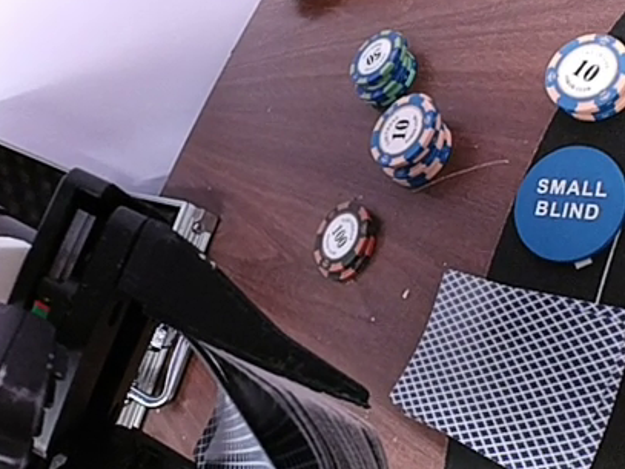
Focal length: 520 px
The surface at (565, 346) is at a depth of 16.7 cm.
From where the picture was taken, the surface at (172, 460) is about 16.1 cm away.
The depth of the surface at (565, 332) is 16.9 cm.
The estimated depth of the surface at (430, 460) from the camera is 19.3 cm.
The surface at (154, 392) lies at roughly 37.0 cm from the camera.
